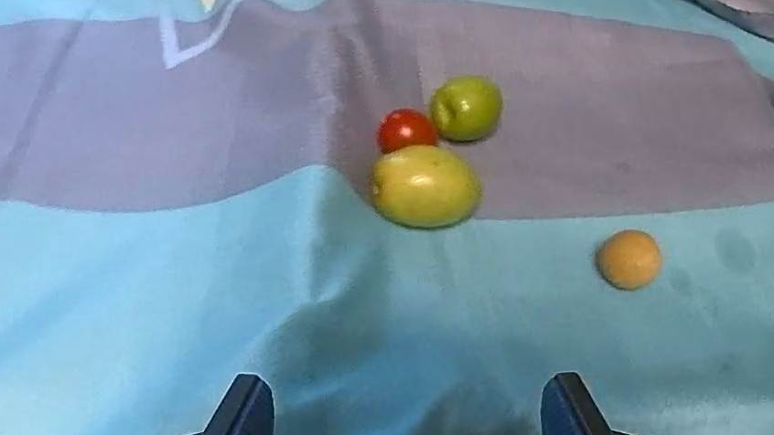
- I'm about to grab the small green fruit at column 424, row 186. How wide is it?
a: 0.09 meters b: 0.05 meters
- b
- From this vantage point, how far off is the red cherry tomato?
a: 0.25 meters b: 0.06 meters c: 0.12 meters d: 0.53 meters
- a
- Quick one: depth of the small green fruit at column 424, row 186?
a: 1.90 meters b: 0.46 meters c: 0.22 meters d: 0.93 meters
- c
